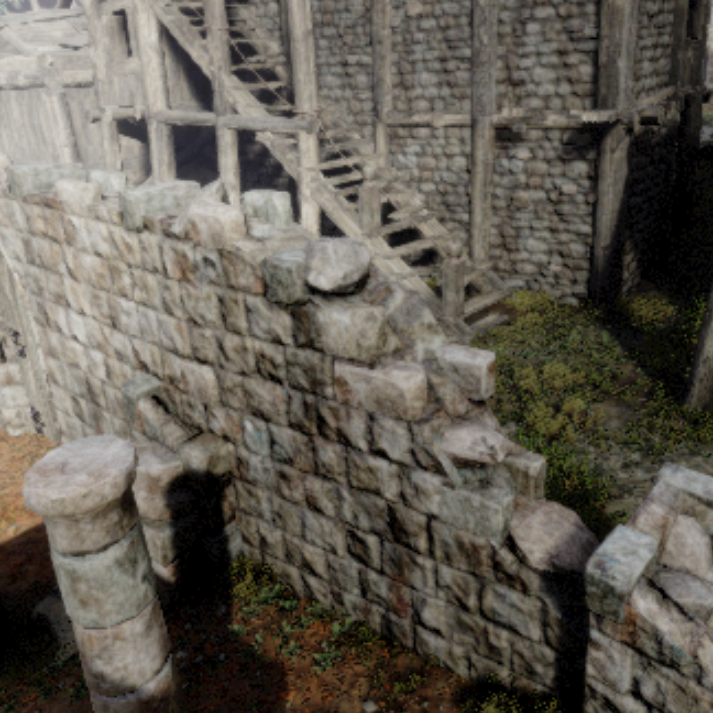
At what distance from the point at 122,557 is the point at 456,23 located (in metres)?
12.4

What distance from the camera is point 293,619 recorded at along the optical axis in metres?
6.97

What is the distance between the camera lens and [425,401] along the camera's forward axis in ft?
17.9

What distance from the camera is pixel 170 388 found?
7729 millimetres

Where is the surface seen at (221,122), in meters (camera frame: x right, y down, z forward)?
(-2.80, -4.80, 14.86)

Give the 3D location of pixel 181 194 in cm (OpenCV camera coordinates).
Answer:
(-181, -165, 739)

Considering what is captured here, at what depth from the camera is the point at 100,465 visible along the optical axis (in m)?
3.71

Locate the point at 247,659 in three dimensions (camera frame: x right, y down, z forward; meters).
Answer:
(-1.05, 2.92, 6.62)

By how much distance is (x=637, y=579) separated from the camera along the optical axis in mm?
4271

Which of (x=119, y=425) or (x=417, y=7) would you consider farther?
(x=417, y=7)

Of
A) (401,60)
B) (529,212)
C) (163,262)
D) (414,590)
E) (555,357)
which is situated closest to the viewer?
(414,590)

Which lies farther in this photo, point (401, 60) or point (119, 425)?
point (401, 60)

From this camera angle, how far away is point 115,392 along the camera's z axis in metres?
8.66

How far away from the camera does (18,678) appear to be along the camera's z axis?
6778 millimetres

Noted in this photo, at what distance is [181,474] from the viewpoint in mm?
7303

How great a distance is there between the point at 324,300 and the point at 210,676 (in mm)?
3721

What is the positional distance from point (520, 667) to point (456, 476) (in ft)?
5.62

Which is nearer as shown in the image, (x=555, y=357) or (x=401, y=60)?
(x=555, y=357)

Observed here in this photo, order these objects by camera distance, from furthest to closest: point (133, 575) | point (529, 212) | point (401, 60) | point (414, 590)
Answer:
point (401, 60) → point (529, 212) → point (414, 590) → point (133, 575)

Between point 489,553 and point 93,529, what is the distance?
3.01 meters

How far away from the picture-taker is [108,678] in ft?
13.3

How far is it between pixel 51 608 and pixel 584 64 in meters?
11.4

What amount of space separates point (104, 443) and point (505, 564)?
3.09 m
